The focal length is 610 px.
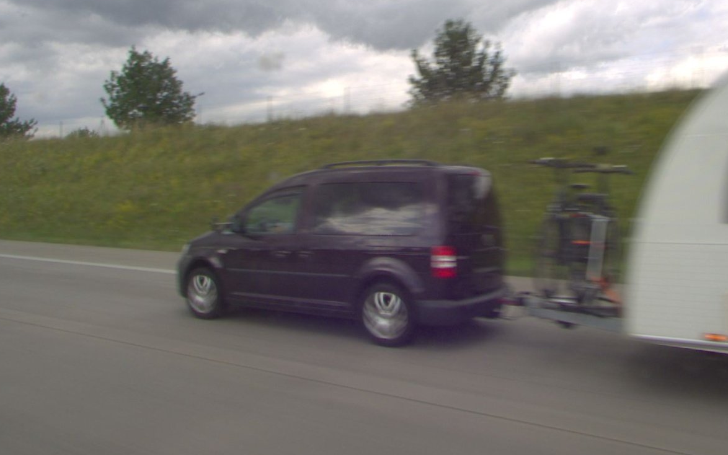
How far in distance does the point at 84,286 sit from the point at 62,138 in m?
37.3

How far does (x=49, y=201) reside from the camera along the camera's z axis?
1200 inches

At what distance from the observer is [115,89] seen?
45895 mm

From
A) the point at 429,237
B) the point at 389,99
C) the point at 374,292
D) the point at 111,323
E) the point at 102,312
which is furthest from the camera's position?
the point at 389,99

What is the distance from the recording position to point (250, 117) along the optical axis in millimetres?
33171

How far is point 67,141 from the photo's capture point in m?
42.4

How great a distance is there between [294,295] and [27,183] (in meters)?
33.8

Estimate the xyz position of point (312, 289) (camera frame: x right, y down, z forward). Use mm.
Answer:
(-540, 631, 6635)

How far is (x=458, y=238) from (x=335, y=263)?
149 cm

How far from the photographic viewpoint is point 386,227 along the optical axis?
21.1 ft

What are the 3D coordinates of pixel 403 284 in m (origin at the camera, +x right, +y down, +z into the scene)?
(0.39, 0.52, 5.92)

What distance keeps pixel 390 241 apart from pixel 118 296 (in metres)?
5.19

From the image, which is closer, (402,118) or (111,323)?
(111,323)

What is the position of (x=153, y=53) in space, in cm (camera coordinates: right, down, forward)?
(-1577, -1263, 4667)

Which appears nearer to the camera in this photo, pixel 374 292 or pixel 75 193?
pixel 374 292

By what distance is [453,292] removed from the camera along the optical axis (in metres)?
5.64

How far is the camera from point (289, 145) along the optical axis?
27732mm

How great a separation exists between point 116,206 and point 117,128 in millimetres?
15582

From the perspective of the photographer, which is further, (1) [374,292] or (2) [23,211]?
(2) [23,211]

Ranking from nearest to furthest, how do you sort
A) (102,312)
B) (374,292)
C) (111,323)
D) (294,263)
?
(374,292), (294,263), (111,323), (102,312)

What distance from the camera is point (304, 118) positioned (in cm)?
3077

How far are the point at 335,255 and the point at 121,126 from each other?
122ft

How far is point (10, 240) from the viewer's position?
20.4 m
